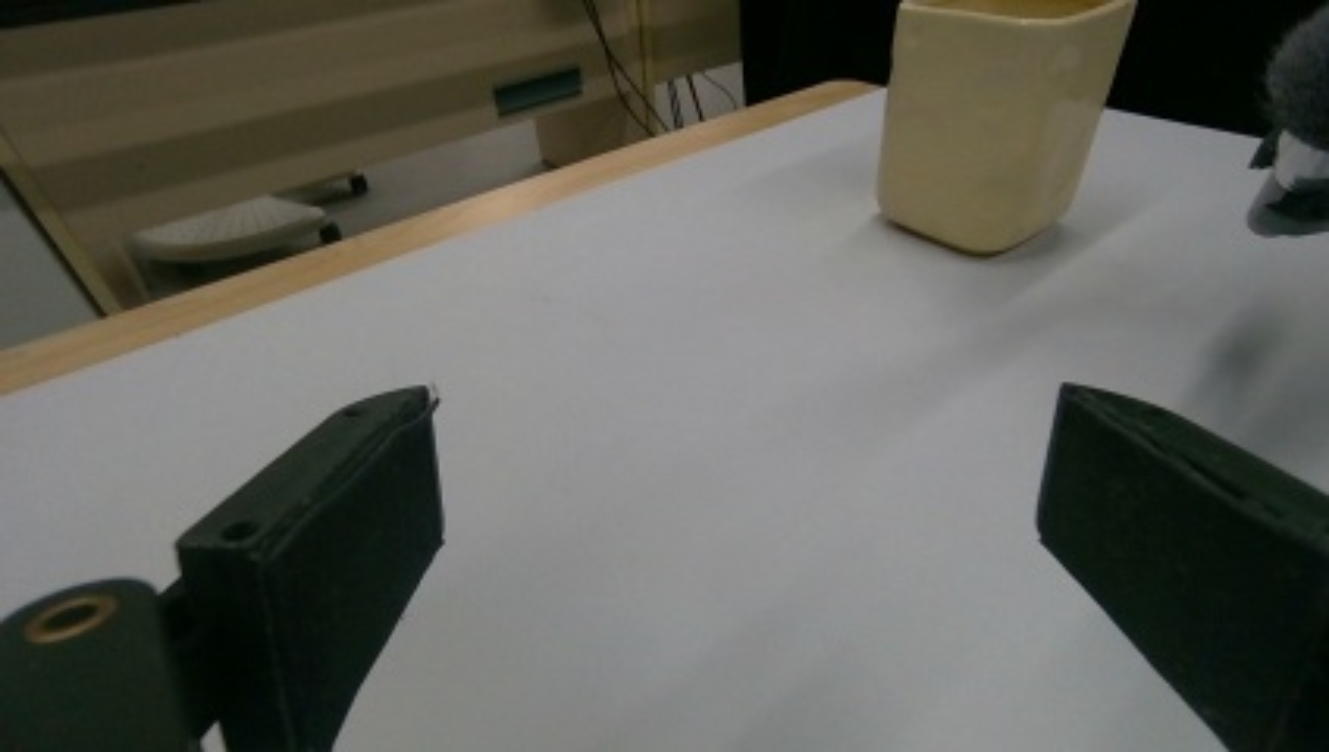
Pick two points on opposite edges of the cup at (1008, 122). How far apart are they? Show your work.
Physical size ≈ 9.9 cm
Endpoints: (885, 107), (1096, 133)
Apparent size = √((1096 - 885)² + (133 - 107)²) = 213 px
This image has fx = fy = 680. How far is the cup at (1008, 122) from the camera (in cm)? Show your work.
Distance from the camera = focal length × physical size / apparent size = 680 × 9.9 / 213 = 31.6 cm
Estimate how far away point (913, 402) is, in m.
0.259
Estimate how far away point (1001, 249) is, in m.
0.334
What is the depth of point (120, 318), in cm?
38.7
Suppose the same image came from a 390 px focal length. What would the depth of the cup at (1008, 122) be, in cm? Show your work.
Distance from the camera = focal length × physical size / apparent size = 390 × 9.9 / 213 = 18.1 cm
